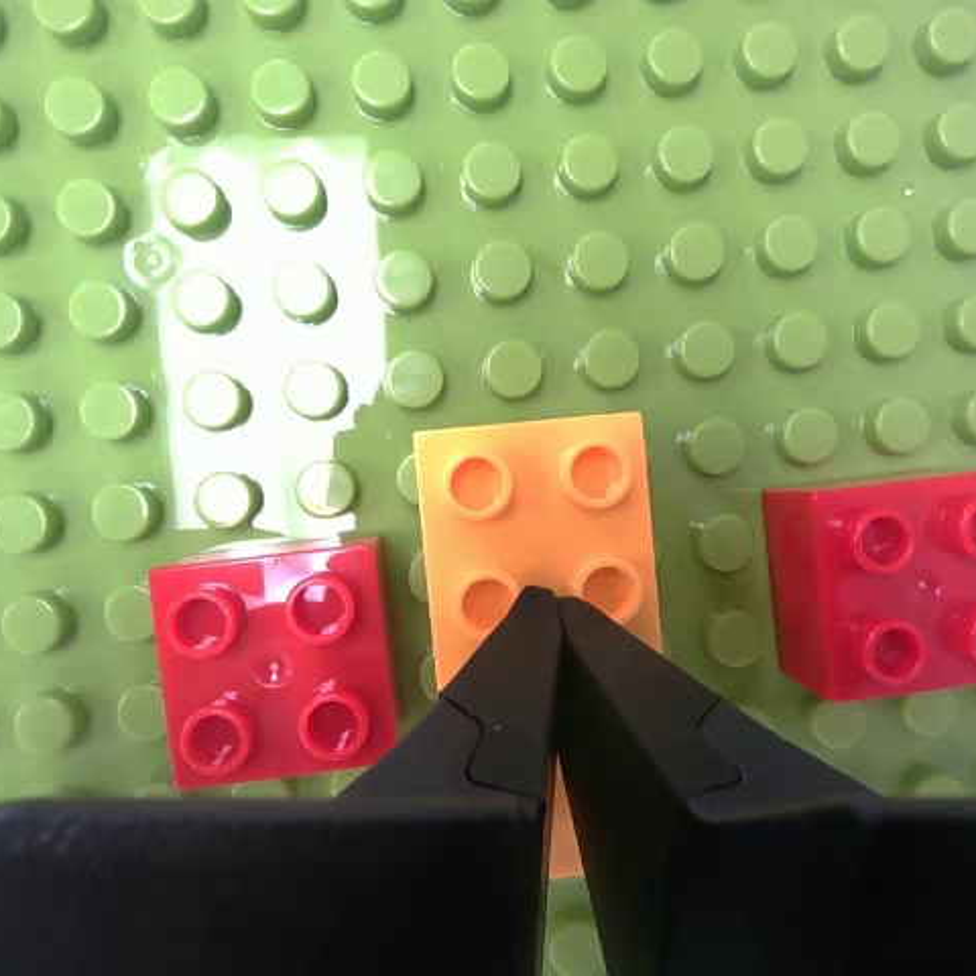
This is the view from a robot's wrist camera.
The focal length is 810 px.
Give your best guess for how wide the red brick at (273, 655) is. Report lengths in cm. It's about 2.8 centimetres across.
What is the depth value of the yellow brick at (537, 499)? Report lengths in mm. Depth: 102 millimetres.
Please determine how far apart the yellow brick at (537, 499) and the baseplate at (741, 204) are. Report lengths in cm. Just about 5.3 centimetres.
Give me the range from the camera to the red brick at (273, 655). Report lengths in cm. Somewhere near 9.8 centimetres.
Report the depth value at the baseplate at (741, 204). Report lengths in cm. Estimated at 11.4 centimetres.
